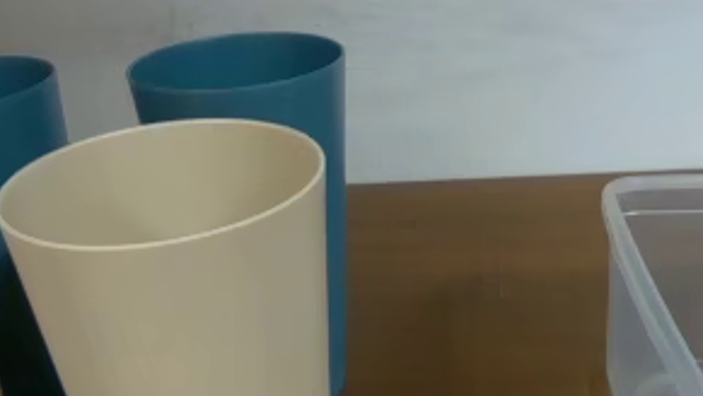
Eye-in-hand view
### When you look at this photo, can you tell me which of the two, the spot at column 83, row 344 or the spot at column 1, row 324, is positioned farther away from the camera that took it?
The spot at column 1, row 324

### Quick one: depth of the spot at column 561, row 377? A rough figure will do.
39cm

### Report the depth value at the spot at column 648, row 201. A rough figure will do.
35cm

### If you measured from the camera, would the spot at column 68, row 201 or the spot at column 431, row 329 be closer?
The spot at column 68, row 201

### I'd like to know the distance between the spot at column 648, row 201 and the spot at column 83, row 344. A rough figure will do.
26cm

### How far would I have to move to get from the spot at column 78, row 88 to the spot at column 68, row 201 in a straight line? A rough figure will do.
40cm

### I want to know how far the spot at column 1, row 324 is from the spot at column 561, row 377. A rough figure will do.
26cm

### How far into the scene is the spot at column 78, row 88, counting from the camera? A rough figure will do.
61cm

